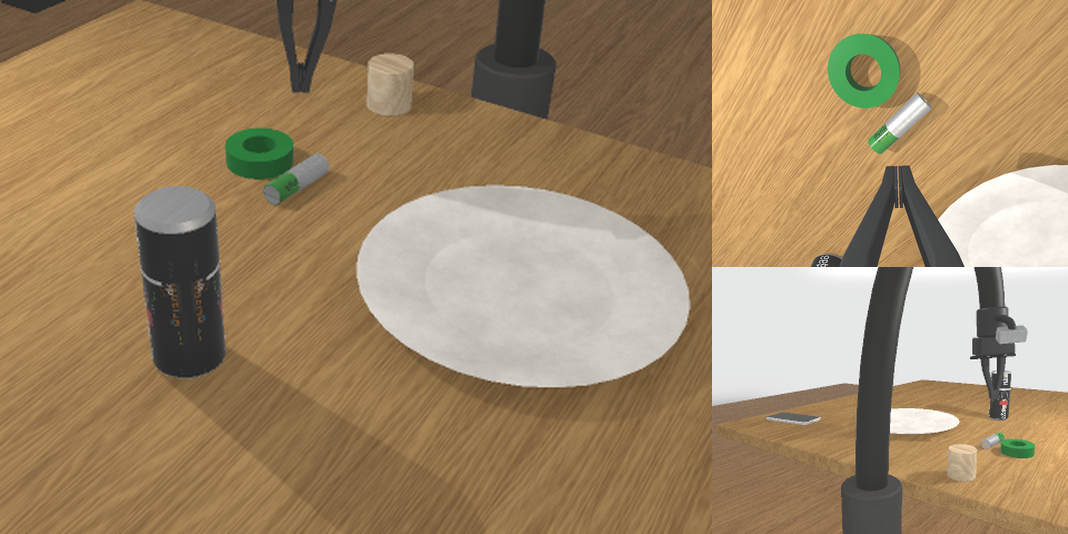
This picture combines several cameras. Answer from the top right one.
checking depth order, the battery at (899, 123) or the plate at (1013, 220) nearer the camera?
battery
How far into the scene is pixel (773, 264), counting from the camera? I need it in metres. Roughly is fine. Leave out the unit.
0.34
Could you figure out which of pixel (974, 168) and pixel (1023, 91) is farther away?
pixel (974, 168)
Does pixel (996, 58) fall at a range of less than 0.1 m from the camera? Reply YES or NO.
NO
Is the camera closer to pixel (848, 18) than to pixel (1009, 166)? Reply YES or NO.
YES
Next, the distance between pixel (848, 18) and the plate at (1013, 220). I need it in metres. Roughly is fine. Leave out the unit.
0.28
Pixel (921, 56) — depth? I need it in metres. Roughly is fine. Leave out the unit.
0.21
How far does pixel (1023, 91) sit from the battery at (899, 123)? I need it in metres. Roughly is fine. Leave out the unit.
0.12
